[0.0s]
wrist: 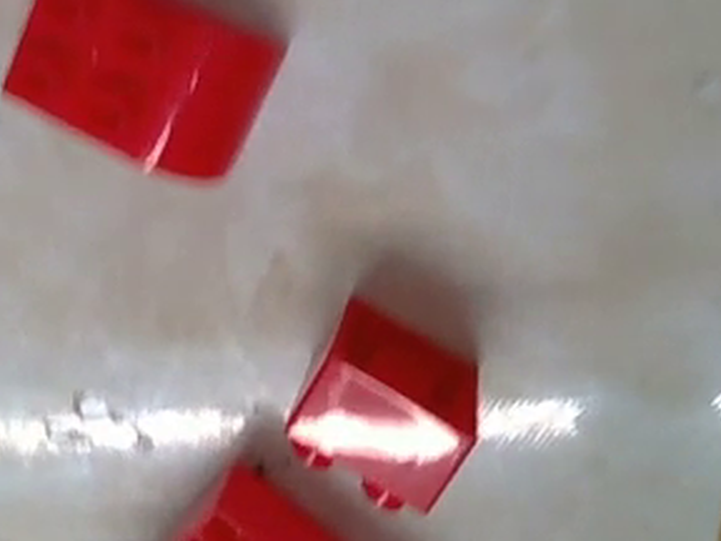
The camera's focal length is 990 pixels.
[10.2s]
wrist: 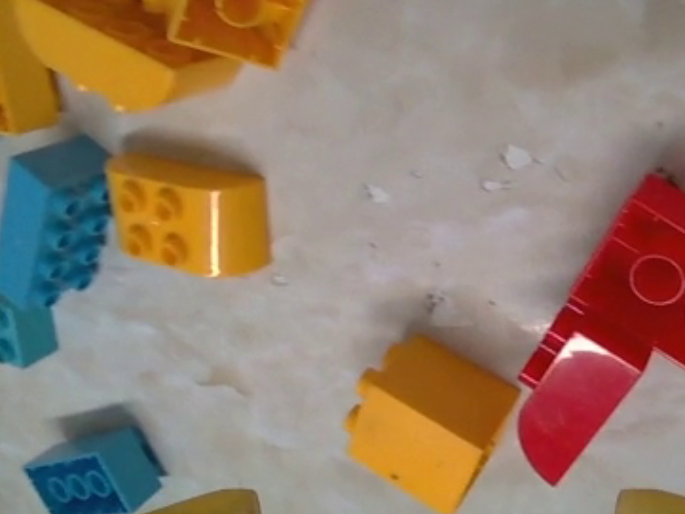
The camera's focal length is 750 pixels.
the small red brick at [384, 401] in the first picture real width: 3.2cm
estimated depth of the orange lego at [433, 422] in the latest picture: 21.1cm
